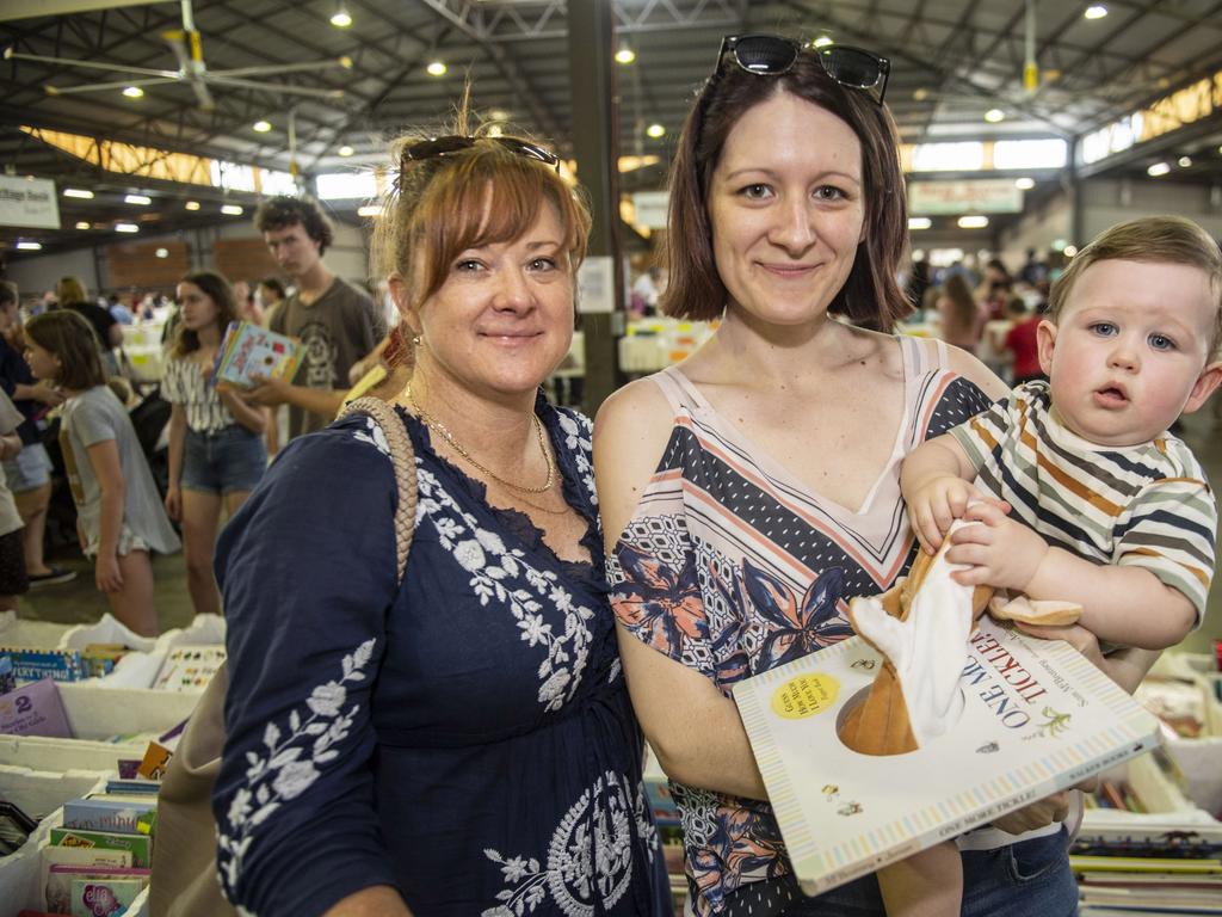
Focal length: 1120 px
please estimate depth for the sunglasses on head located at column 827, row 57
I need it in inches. 34.9 in.
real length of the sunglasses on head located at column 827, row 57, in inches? 5.3 in.
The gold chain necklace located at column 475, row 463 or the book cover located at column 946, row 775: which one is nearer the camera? The book cover.
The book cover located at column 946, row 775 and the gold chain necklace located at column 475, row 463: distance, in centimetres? 42.3 cm.
